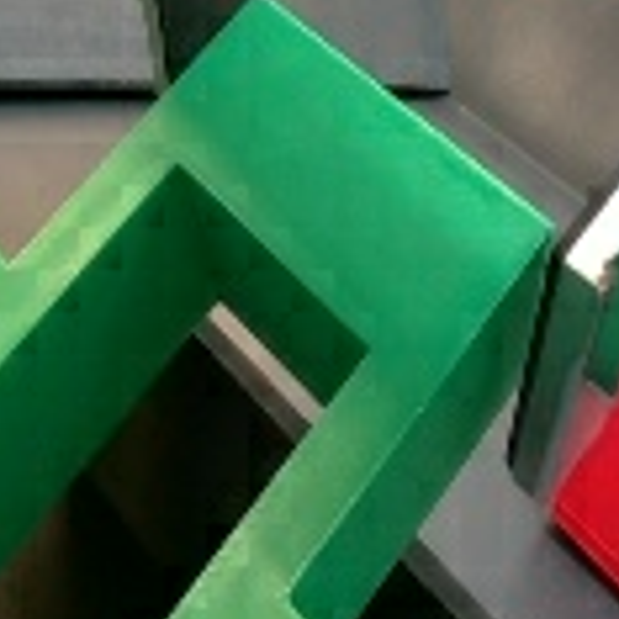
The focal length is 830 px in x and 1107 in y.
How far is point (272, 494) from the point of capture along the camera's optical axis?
4.25 inches

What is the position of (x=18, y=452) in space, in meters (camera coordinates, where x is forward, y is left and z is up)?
(0.131, 0.046, -0.017)

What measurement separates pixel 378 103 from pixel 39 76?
0.226 m

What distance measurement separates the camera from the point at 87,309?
0.130 m

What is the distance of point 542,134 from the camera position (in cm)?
53.9

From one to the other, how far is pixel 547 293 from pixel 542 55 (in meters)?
0.458

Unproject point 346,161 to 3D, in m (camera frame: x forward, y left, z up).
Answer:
(0.128, -0.006, 0.016)

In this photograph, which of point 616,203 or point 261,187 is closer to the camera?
point 616,203

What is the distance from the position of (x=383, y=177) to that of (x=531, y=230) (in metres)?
0.022

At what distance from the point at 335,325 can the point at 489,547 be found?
0.438 feet

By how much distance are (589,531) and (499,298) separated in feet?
0.481

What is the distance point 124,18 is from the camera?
36.1 centimetres

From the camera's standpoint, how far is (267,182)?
12.8 centimetres

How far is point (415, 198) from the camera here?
12.3 centimetres

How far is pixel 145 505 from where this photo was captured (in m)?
0.168

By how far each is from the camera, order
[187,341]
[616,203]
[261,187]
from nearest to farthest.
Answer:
[616,203], [261,187], [187,341]

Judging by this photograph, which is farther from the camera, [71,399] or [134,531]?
[134,531]

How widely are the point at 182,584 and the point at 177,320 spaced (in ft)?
0.144

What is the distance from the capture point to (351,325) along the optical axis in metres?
0.115

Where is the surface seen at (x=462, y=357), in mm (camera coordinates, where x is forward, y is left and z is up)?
(112, -21, -5)

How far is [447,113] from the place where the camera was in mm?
538

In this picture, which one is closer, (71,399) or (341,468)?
(341,468)

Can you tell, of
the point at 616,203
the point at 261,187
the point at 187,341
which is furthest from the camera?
the point at 187,341
